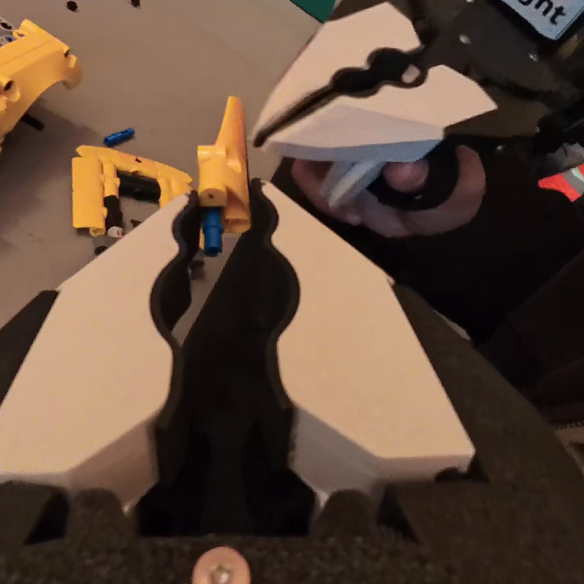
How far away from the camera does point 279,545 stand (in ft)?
0.184

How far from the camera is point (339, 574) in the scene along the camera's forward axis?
5.5 centimetres

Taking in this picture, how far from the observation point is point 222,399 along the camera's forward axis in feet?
0.637

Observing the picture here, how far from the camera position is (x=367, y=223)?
273mm

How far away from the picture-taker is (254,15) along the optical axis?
21.10 inches

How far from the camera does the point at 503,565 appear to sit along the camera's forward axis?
62 mm

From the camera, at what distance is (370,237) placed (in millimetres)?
326

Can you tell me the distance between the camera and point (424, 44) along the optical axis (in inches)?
8.08

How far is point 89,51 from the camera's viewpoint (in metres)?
0.309
